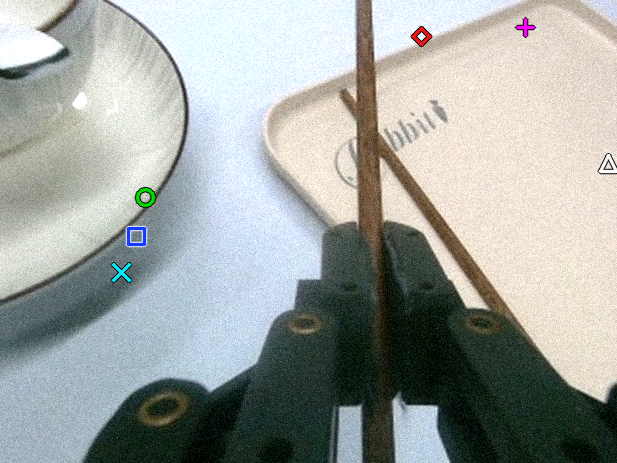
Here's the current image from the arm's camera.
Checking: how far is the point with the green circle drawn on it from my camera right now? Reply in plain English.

Close to 163 millimetres.

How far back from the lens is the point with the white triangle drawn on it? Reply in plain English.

Approximately 280 millimetres.

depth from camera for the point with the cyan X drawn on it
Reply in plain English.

171 millimetres or so.

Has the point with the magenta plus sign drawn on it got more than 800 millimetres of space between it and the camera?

Nope.

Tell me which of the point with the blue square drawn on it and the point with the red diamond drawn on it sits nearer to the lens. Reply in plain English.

the point with the blue square drawn on it

